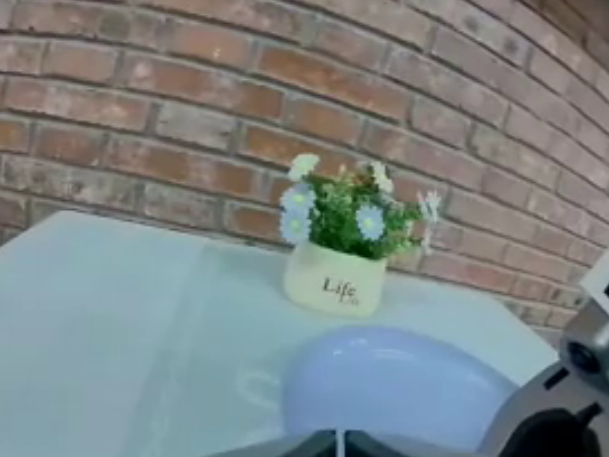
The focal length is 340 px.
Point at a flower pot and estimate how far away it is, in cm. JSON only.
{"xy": [321, 278], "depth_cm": 37.4}
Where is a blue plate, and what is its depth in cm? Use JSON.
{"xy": [375, 379], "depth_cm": 29.4}
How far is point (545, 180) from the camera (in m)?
0.591
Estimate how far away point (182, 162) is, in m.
0.443
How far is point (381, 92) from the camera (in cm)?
46.4
